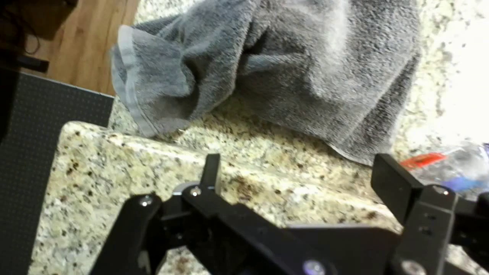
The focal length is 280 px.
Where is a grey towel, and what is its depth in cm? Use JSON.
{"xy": [314, 57], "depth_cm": 30.5}
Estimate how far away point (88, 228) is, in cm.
35.2
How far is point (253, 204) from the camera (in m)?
0.348
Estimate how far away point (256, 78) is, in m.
0.342
